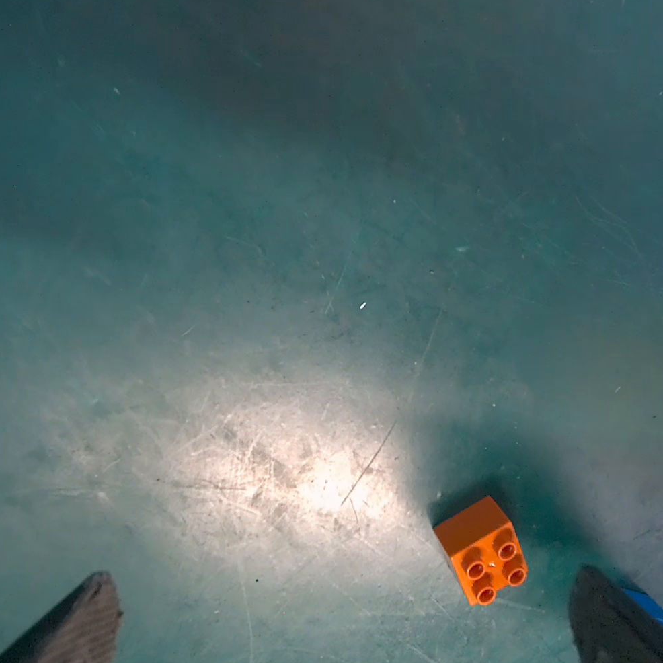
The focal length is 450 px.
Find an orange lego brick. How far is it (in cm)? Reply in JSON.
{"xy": [479, 537], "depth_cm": 20.2}
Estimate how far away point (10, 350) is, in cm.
15.5
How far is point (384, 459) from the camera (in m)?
0.20
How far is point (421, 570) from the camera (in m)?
0.22
